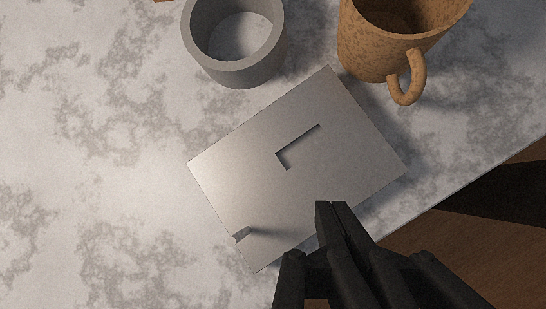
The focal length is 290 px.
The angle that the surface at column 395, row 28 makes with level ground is 0 degrees.
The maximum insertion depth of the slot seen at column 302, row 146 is 0.7 cm.
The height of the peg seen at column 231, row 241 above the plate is 5.5 cm.
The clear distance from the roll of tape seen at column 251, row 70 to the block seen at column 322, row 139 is 3.1 cm.
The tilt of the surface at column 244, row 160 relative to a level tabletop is 0 degrees.
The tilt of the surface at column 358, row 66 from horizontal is 87 degrees.
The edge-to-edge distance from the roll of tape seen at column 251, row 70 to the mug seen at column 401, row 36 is 4.6 cm.
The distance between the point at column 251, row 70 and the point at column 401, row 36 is 12.3 cm.
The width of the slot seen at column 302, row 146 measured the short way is 1.8 cm.
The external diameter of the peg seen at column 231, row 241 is 0.7 cm.
